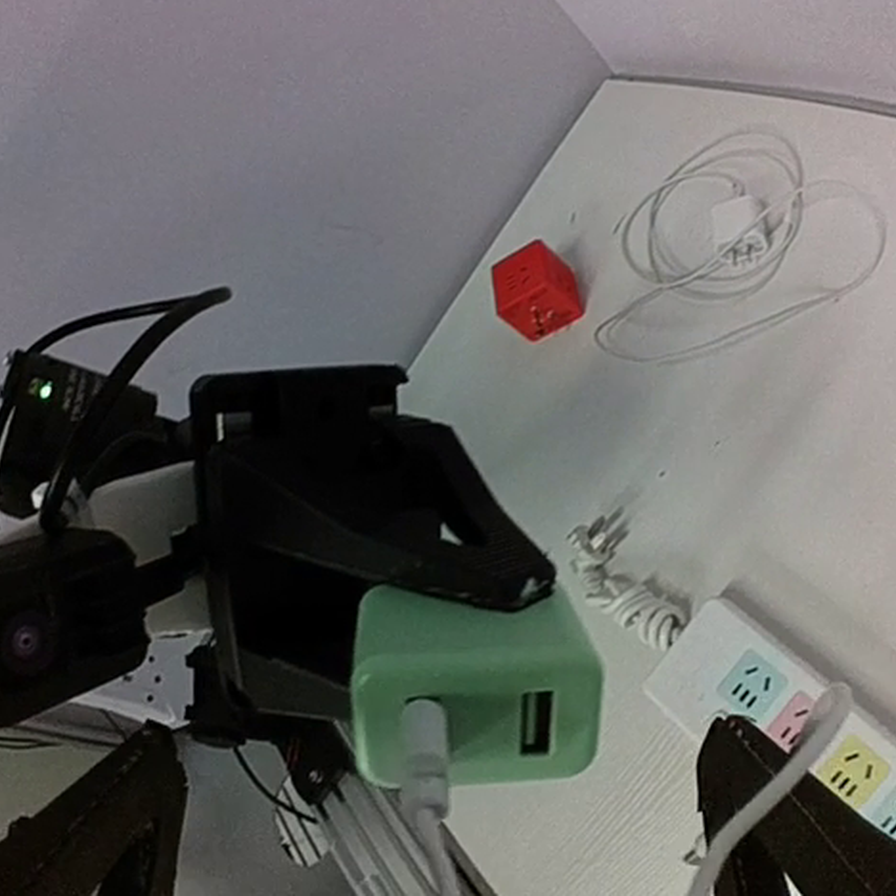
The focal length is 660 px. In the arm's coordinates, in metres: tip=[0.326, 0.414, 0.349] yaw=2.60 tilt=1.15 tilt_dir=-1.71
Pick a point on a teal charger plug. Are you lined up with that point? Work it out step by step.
Teal charger plug: at (517, 676)
Where the gripper would land if lowered vertically: (437, 773)
Offset right in the image ≈ 0.012 m
Offset up in the image ≈ 0.014 m
Image right, in the arm's axes = (cos(yaw), sin(yaw)) = (cos(2.60), sin(2.60)) = (-0.857, 0.516)
Image up, in the arm's axes = (-sin(yaw), cos(yaw)) = (-0.516, -0.857)
Move = offset right · image right + offset up · image up = 0.012 · (-0.857, 0.516) + 0.014 · (-0.516, -0.857) = (-0.018, -0.006) m
New position = tip + move = (0.326, 0.414) + (-0.018, -0.006) = (0.308, 0.408) m
Length of the move = √((-0.018)² + (-0.006)²) = 0.019 m
Lined up (within 0.02 m)? 0.019 < 0.02, so yes
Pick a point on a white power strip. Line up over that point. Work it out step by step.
White power strip: at (726, 667)
Where the gripper would land if lowered vertically: (437, 773)
Offset right in the image ≈ -0.049 m (measured parallel to the ground, though from here the point appears right of the landing spot)
Offset up in the image ≈ 0.057 m
Image right, in the arm's axes = (cos(yaw), sin(yaw)) = (cos(2.60), sin(2.60)) = (-0.857, 0.516)
Image up, in the arm's axes = (-sin(yaw), cos(yaw)) = (-0.516, -0.857)
Move = offset right · image right + offset up · image up = -0.049 · (-0.857, 0.516) + 0.057 · (-0.516, -0.857) = (0.013, -0.074) m
New position = tip + move = (0.326, 0.414) + (0.013, -0.074) = (0.339, 0.340) m
Length of the move = √(0.013² + (-0.074)²) = 0.075 m
Lined up to begin with (within 0.02 m)? 0.075 ≥ 0.02, so no
